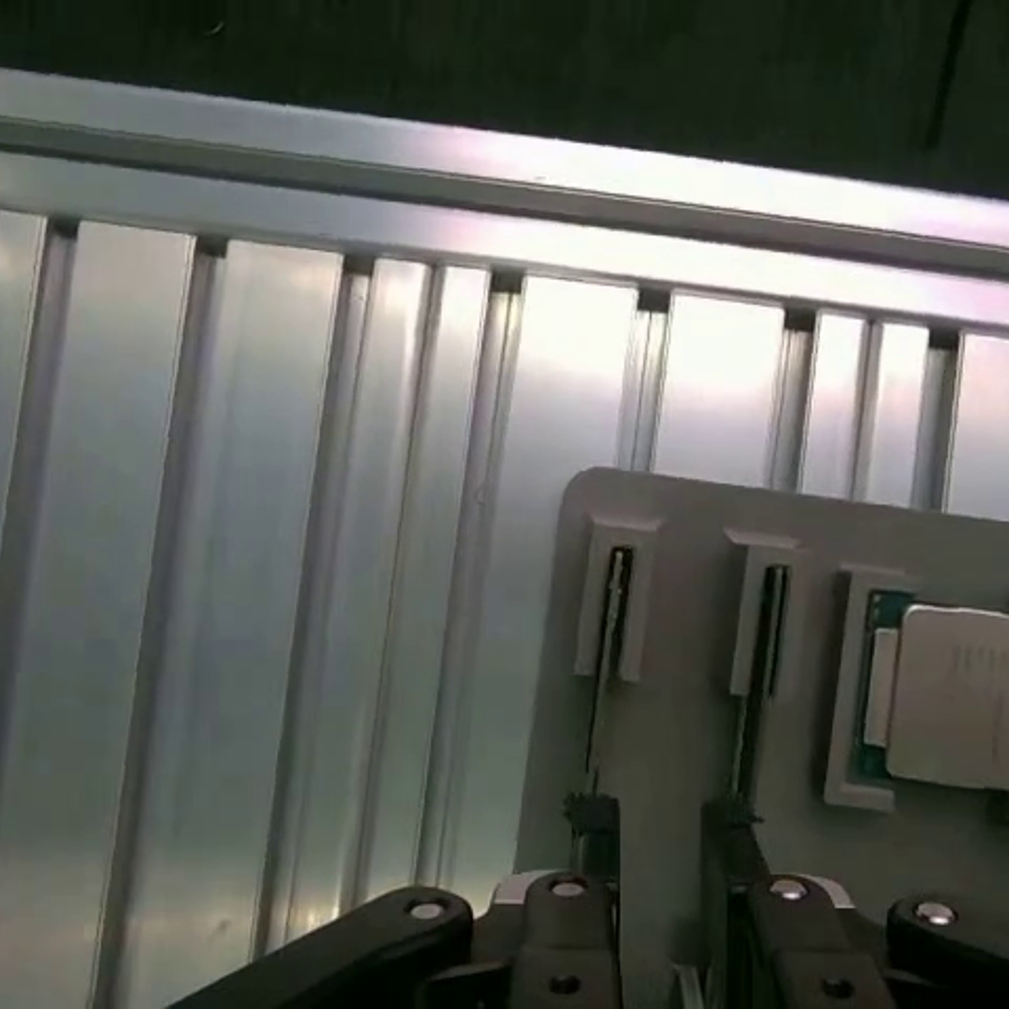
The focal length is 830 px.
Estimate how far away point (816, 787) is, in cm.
21.1
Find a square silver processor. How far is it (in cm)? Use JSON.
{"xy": [970, 726], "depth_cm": 20.0}
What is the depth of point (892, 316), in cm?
22.5
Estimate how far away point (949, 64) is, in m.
1.034
